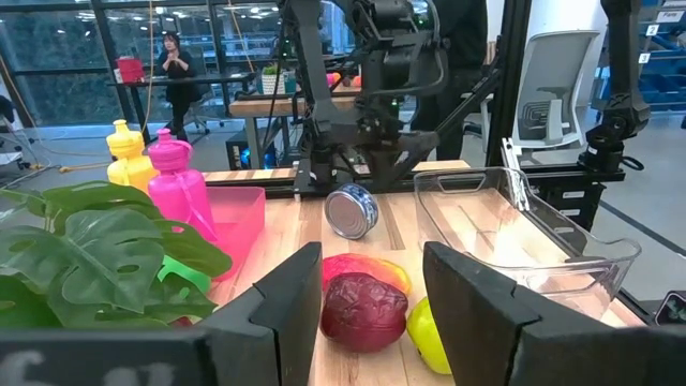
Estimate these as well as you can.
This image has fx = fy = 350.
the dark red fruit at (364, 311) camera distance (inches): 13
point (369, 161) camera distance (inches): 21
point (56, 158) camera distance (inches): 156
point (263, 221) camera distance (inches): 24
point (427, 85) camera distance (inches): 17
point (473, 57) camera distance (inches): 86
